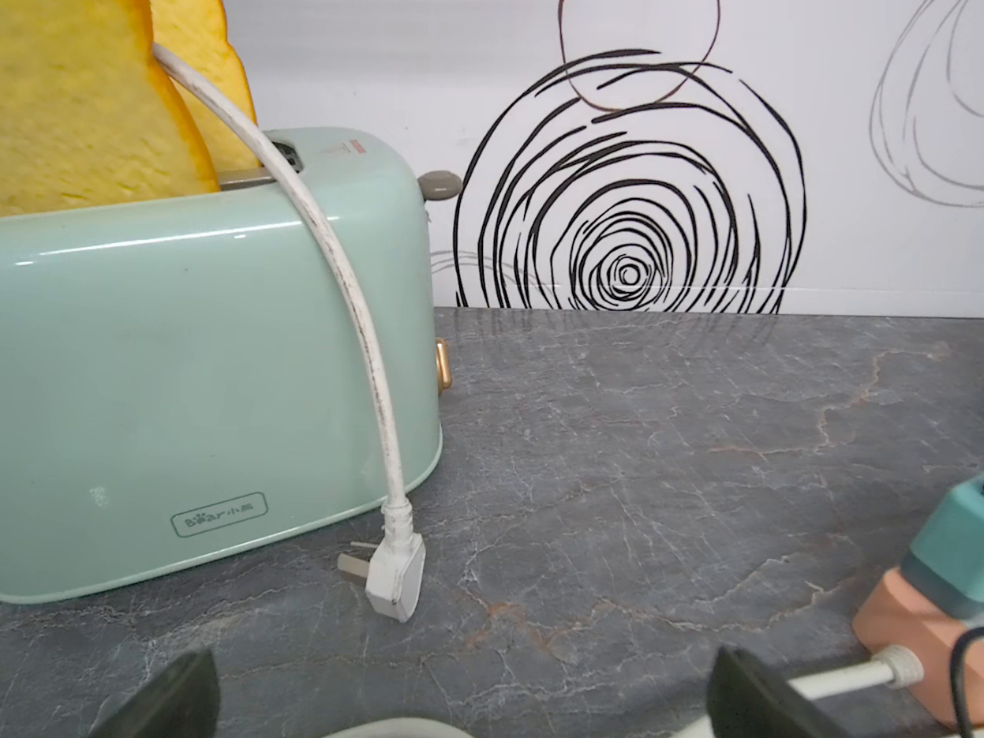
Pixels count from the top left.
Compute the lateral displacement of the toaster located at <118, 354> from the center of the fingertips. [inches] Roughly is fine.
Left by 5 inches
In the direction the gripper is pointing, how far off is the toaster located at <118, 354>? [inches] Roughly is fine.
4 inches
